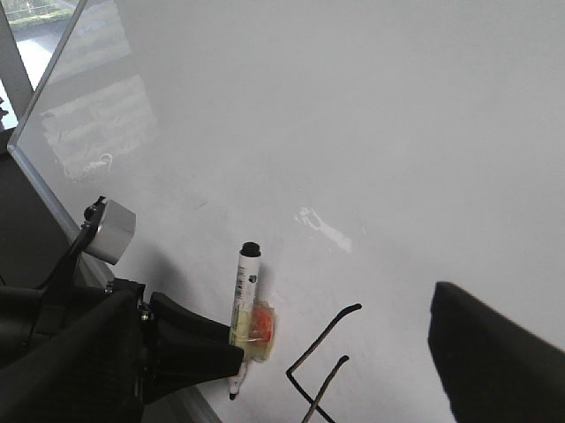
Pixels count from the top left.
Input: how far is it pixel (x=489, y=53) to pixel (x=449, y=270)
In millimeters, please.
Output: Estimated: 148 millimeters.
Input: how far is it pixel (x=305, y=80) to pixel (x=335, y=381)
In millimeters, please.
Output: Estimated: 245 millimeters.
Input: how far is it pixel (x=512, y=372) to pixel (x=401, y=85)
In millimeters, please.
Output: Estimated: 277 millimeters.
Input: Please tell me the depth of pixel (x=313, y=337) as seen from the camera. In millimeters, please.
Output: It's about 323 millimeters away.
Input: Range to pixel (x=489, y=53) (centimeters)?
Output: Pixel (x=489, y=53) sits about 29.1 centimeters away.
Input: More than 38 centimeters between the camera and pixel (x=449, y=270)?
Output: Nope.
